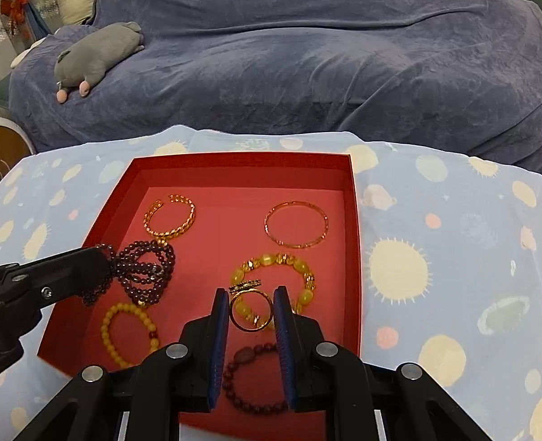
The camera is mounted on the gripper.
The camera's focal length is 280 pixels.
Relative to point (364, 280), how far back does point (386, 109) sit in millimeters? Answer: roughly 444 millimeters
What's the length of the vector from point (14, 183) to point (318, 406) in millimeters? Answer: roughly 678 millimeters
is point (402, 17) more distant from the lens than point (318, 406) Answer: yes
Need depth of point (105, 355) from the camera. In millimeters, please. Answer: roughly 196 millimeters
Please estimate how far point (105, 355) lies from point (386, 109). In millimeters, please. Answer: roughly 782 millimeters
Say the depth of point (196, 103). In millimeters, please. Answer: roughly 739 millimeters
